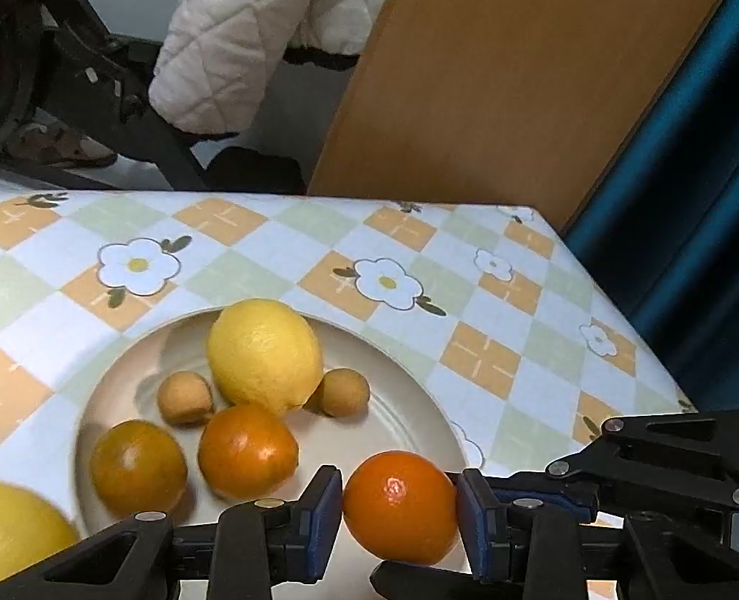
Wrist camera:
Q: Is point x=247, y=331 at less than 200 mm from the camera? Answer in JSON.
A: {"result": false}
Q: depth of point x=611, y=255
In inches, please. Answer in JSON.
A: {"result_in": 24.0}
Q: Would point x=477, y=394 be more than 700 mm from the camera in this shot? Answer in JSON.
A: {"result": false}
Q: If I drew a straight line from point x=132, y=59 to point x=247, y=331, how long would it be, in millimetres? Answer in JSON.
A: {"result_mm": 747}
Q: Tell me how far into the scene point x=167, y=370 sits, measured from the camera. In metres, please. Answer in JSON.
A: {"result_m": 0.268}
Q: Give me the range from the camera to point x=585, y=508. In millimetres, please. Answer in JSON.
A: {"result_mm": 150}
